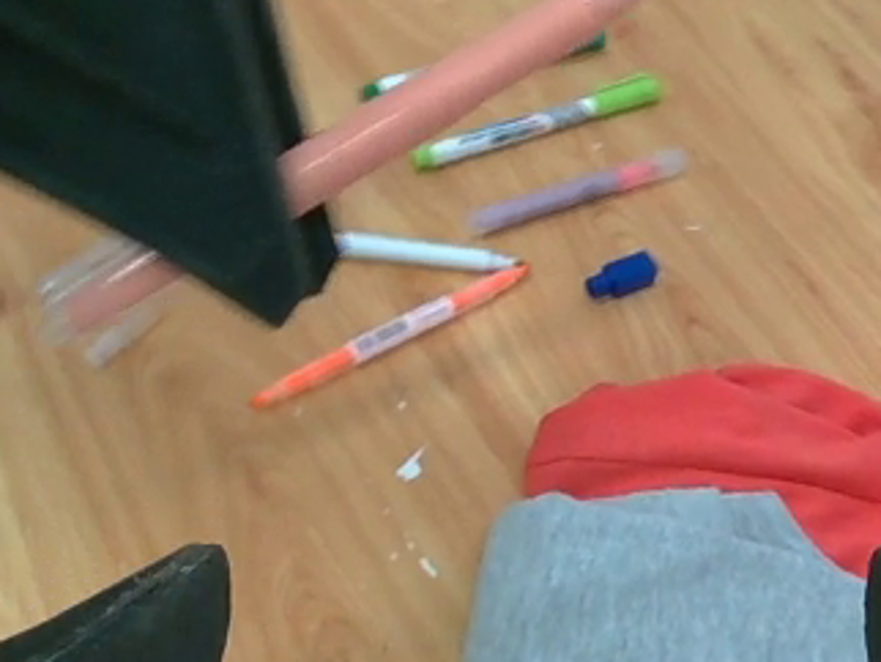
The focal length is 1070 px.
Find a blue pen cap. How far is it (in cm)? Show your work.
Pixel: (630, 272)
Edge pixels: (586, 291), (655, 265)
Apparent span = √((655 − 586)² + (291 − 265)²) = 74 px
Real span ≈ 3.4 cm
Distance from the camera = focal length × real span ÷ apparent span = 1070 × 3.4 ÷ 74 = 49.2 cm
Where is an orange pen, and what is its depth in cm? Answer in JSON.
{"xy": [425, 318], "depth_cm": 43.5}
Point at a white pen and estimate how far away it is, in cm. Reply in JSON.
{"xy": [466, 255], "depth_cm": 45.8}
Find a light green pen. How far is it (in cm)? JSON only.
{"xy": [636, 91], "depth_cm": 53.6}
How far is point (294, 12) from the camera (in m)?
0.531
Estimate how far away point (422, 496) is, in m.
0.400
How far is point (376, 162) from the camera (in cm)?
20.0
